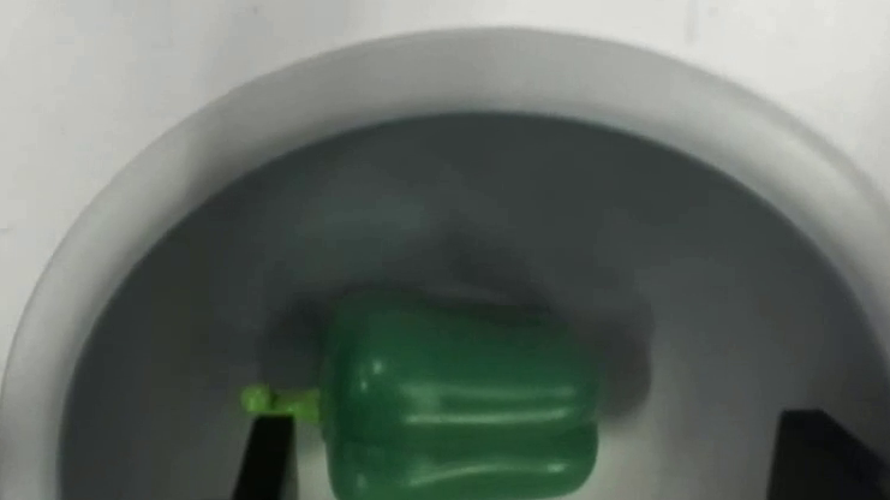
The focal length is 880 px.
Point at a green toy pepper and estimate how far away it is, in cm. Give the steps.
Location: (461, 408)
Edge pixels: (244, 408), (595, 408)
Size in the image = 595 − 244 = 351 px
Physical size ≈ 5.9 cm
Depth = focal length × physical size / size in the image = 880 × 5.9 / 351 = 14.8 cm
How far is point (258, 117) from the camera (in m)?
0.126
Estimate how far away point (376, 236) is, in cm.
14.1
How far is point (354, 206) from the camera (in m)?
0.138
